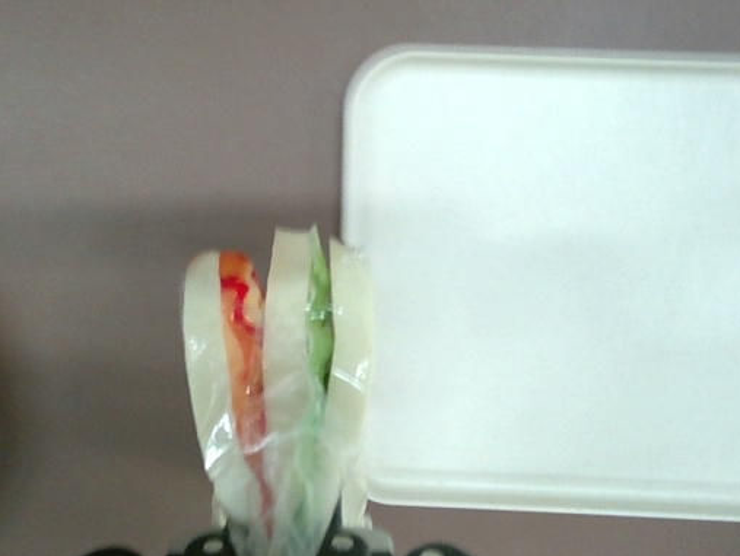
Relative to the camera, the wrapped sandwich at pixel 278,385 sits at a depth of 5.5 in.
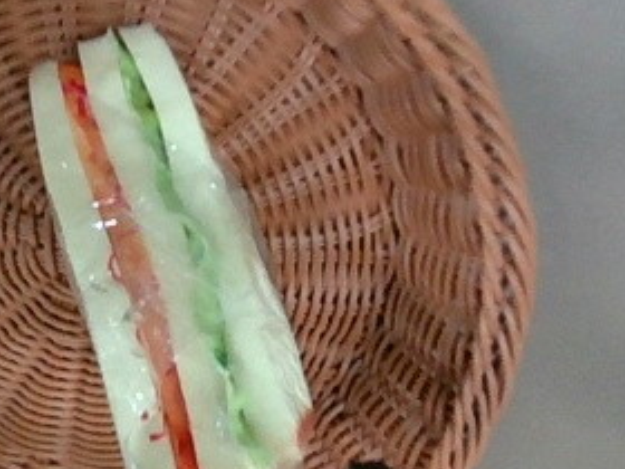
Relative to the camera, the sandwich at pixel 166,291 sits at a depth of 9.1 in.
